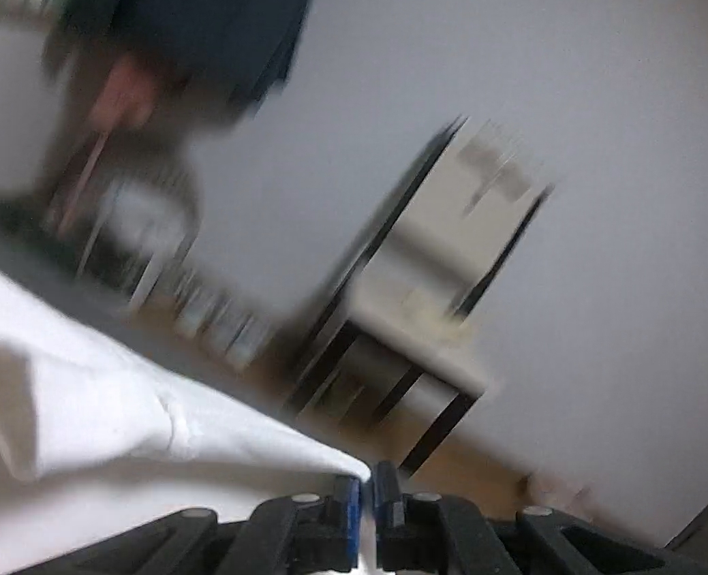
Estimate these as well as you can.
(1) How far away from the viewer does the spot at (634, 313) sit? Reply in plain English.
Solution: The estimated depth of the spot at (634, 313) from the camera is 144.8 cm.
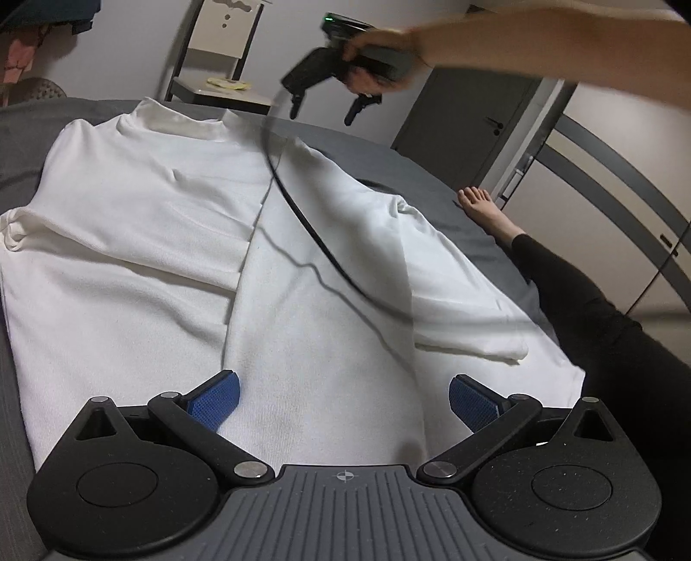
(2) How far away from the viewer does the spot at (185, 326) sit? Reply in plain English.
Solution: The estimated depth of the spot at (185, 326) from the camera is 15.2 cm.
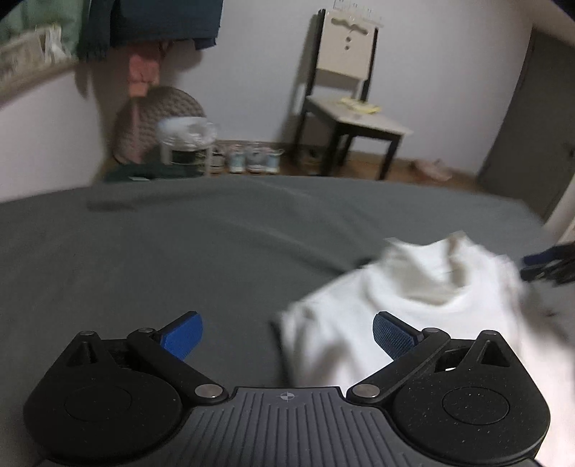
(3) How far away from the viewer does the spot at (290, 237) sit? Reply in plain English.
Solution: The estimated depth of the spot at (290, 237) from the camera is 25.7 cm.
